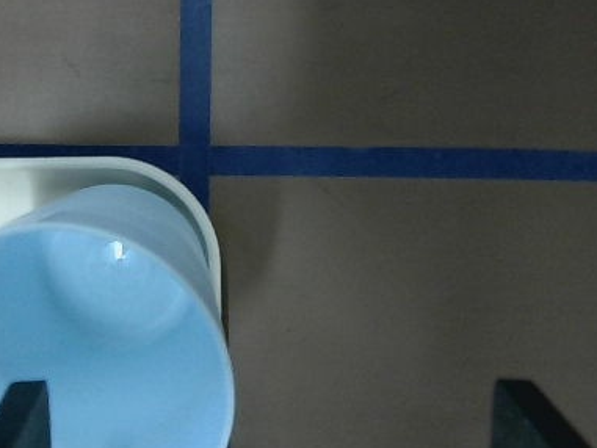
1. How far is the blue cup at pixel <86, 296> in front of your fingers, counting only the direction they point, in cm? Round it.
About 7 centimeters.
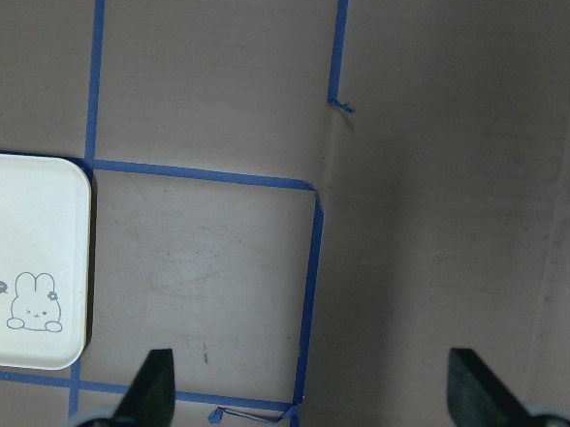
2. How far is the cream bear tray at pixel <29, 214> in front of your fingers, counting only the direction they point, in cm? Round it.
About 31 centimeters.
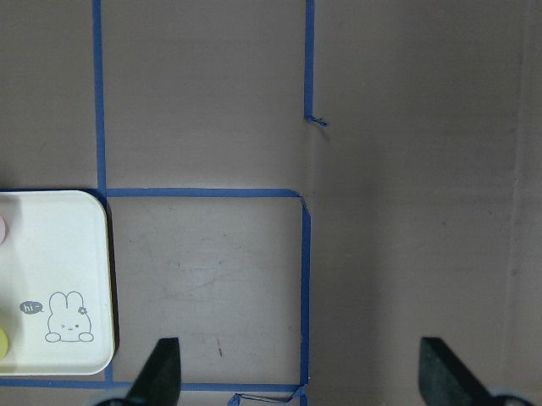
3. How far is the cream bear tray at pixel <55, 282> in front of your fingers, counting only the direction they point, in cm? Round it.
About 31 centimeters.
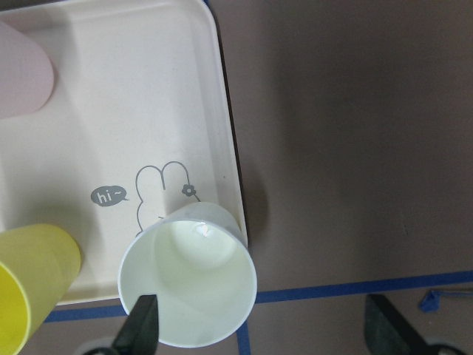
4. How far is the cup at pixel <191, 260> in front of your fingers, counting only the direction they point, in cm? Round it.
About 10 centimeters.
